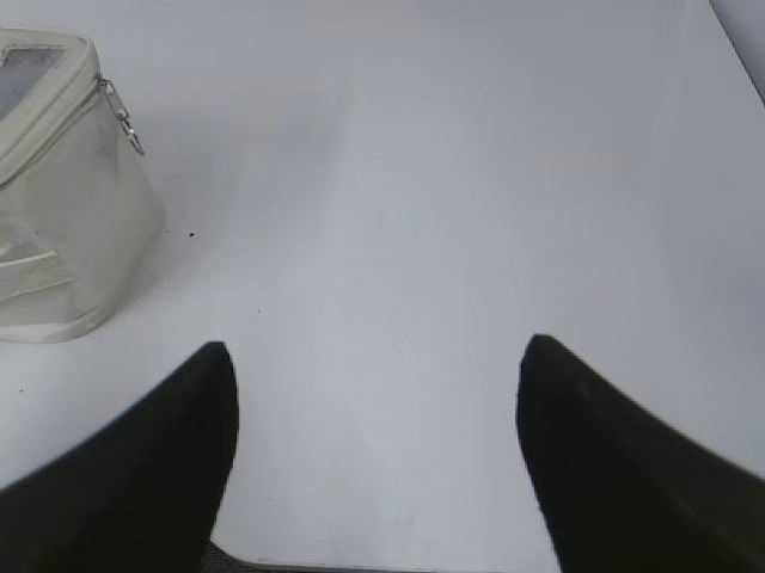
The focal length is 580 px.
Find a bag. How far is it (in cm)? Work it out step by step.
Location: (80, 209)
Edge pixels: (82, 38), (82, 334)
Span in the image = 334 - 38 = 296 px
Real span ≈ 18.9 cm
Distance from the camera = focal length * real span / span in the image = 580 * 18.9 / 296 = 37.0 cm
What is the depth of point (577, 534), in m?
0.093
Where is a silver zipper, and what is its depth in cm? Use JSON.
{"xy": [104, 84], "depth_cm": 33.3}
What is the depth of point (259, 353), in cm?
38.5
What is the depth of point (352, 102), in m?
0.526
